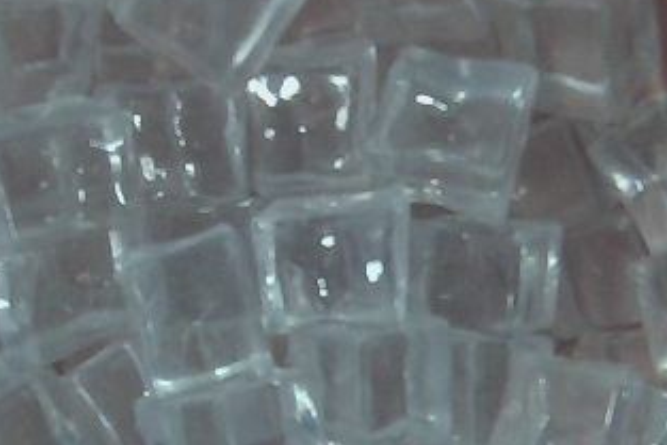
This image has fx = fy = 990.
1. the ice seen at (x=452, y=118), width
~2.8 cm
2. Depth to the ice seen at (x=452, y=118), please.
~18.8 cm
